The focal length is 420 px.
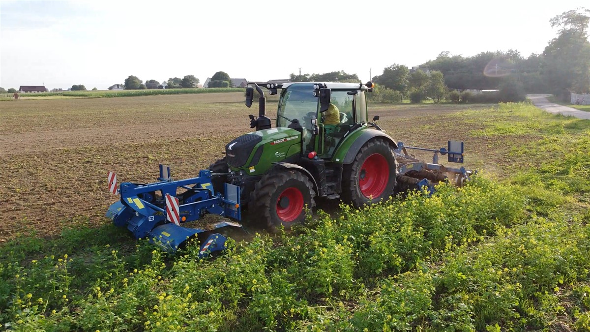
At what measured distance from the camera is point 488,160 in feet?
42.9

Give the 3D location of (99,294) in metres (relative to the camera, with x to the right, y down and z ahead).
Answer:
(-2.03, 1.33, 4.37)

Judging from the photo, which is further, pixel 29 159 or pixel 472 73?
pixel 472 73

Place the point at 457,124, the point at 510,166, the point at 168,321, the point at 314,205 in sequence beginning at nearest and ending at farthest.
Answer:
1. the point at 168,321
2. the point at 314,205
3. the point at 510,166
4. the point at 457,124

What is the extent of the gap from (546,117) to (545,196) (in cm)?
2096

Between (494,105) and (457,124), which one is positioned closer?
(457,124)

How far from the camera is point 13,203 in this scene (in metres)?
8.96

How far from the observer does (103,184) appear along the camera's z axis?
10391mm

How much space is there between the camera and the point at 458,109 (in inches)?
1462

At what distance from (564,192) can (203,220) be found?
7544 millimetres

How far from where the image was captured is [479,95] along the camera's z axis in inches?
1921

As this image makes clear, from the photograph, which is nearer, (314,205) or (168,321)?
(168,321)

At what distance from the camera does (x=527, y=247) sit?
5613 millimetres

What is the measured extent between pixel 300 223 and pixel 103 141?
1385 cm

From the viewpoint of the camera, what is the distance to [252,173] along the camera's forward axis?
6.97 m

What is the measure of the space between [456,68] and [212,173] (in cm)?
6966

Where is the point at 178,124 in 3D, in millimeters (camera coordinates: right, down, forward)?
(-7063, -2528, 25500)

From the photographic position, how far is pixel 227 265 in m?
5.47

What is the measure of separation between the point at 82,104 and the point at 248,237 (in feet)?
160

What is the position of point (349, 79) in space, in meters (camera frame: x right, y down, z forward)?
(5.77, -9.14, 44.78)

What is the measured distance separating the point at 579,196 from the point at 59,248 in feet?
32.1

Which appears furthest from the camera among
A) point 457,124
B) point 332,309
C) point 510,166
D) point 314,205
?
point 457,124

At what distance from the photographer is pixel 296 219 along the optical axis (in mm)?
6918
